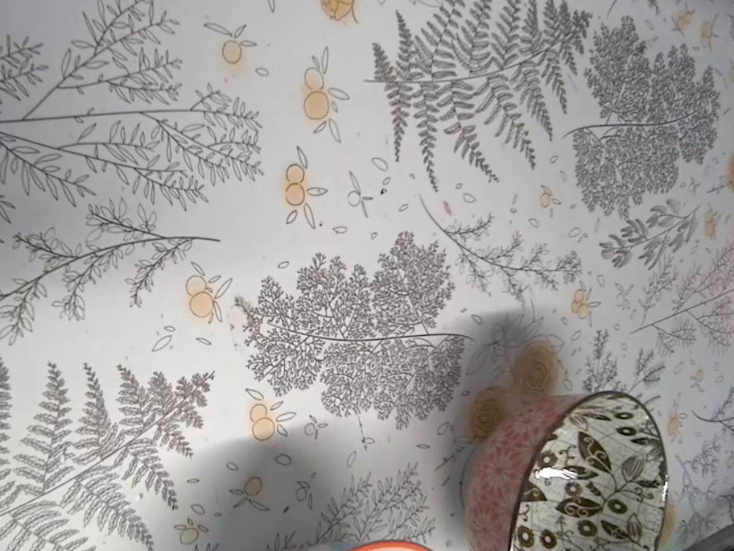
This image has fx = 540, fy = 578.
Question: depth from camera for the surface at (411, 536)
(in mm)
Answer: around 291 mm

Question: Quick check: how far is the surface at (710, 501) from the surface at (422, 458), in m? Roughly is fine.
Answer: around 0.31 m

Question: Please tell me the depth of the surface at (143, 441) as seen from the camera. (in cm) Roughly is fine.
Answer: around 20 cm

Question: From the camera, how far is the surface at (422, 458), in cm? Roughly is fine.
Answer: around 29 cm

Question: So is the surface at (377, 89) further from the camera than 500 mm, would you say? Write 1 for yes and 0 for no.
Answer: 0

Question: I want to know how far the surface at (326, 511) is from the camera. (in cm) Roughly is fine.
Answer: around 25 cm

